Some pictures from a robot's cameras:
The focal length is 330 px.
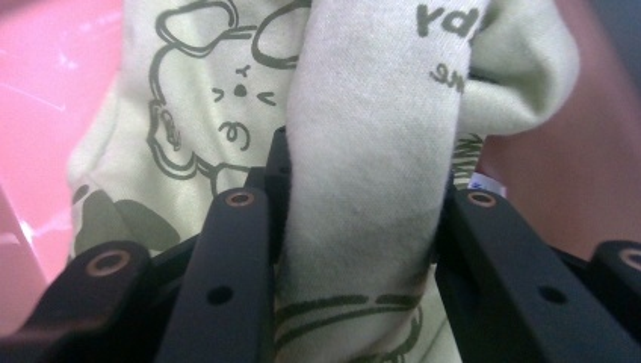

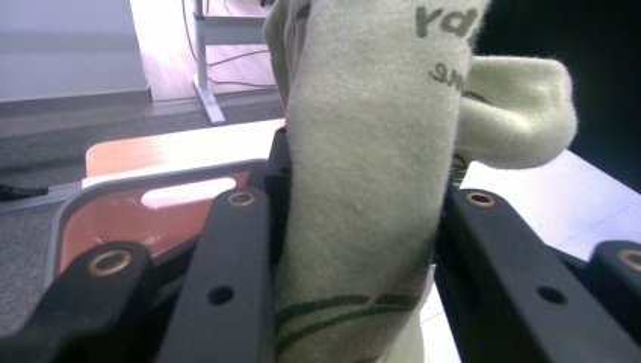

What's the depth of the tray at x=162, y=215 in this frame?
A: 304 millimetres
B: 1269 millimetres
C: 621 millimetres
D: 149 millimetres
A
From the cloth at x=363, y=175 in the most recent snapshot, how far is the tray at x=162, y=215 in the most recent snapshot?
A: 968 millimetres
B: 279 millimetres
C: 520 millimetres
B
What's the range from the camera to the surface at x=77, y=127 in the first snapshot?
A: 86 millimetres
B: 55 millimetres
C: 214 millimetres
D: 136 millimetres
D
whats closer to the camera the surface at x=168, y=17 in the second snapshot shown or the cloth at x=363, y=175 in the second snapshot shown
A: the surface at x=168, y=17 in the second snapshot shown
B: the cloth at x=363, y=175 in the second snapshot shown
B
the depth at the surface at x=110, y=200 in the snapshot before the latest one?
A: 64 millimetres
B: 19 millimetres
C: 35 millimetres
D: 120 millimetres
D
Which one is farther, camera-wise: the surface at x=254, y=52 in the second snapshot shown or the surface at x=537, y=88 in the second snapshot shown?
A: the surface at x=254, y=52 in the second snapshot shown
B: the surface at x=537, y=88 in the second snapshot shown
A
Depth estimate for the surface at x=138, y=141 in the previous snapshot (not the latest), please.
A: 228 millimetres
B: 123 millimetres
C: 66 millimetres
B
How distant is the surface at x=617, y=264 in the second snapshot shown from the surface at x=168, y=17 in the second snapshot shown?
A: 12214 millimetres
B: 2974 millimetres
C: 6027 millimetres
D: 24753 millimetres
B
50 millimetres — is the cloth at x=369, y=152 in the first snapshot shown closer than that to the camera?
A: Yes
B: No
B
